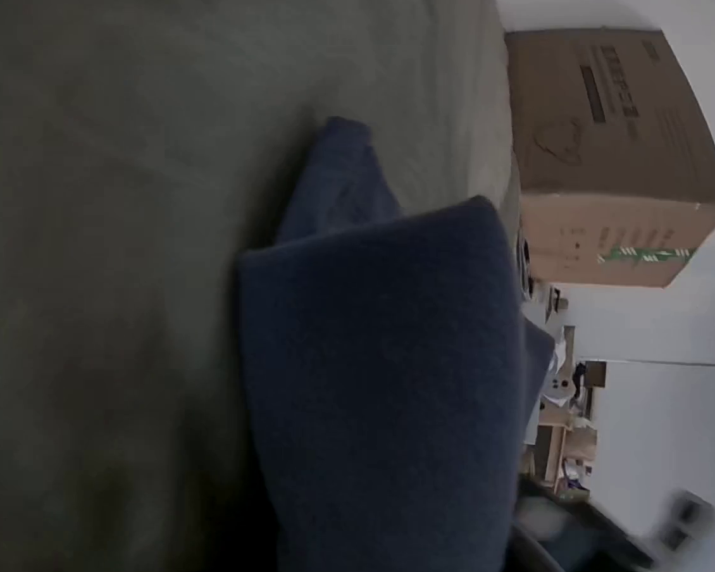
Is it the case that the surface at [692, 422] lies farther from the camera than the surface at [547, 238]?
A) No B) Yes
-> B
Work out how far the surface at [558, 97] is from the camera's viewpoint.
A) 16 cm B) 8 cm C) 70 cm D) 34 cm
-> C
Which one's nearer, the surface at [325, 497] or the surface at [683, 324]?
A) the surface at [683, 324] B) the surface at [325, 497]
-> B
distance camera the surface at [657, 343]
A) 52 cm B) 84 cm C) 222 cm D) 137 cm
-> C
how far between the surface at [692, 422] and the surface at [683, 324]
A) 84 cm B) 786 cm C) 177 cm D) 373 cm
-> A
